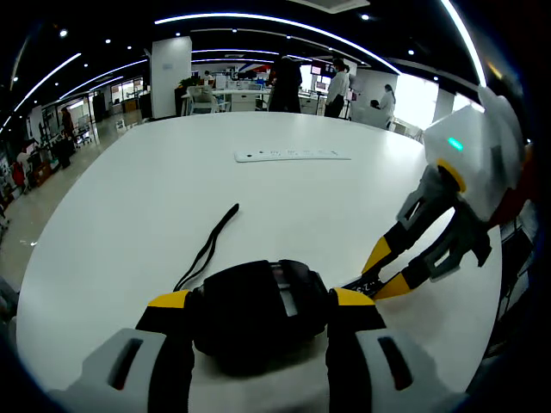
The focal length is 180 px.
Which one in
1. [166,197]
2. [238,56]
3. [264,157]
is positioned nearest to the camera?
[166,197]

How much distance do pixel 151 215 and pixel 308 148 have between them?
1.303ft

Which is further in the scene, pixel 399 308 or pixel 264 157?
pixel 264 157

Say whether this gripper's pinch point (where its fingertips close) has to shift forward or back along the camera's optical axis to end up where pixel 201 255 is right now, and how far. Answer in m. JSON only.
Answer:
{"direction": "forward", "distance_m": 0.060}

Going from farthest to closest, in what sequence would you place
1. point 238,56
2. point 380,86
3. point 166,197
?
point 238,56
point 380,86
point 166,197

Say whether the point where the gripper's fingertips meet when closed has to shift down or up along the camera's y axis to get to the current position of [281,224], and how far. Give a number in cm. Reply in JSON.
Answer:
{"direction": "up", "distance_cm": 4.0}

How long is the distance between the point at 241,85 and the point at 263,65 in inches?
59.86

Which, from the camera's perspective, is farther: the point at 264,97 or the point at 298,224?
the point at 264,97

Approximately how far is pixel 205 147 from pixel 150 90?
5.57 metres

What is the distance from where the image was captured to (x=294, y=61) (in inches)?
86.15

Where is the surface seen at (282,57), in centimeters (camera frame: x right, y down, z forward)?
(24.9, -252.8, 222.4)

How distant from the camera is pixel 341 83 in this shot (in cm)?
224.0

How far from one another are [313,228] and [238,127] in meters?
0.48

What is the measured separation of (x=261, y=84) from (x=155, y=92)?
3.07 metres

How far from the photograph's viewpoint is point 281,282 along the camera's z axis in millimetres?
82

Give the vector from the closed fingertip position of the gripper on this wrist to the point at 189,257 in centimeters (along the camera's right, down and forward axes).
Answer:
(-8.6, -0.8, 6.0)

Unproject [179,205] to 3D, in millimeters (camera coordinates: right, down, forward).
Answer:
(-126, -6, 238)

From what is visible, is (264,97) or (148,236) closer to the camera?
(148,236)

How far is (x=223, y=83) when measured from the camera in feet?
14.21

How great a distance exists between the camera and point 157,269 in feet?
0.52

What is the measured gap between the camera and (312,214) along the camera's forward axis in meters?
0.25

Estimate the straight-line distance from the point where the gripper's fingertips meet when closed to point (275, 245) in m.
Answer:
0.09

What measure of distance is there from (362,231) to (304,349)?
175 millimetres

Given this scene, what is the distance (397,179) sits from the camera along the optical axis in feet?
1.28

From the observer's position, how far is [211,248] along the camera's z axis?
0.19 meters

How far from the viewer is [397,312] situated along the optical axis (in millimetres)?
133

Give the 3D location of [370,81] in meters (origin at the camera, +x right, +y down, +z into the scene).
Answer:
(3.665, -4.575, 4.490)
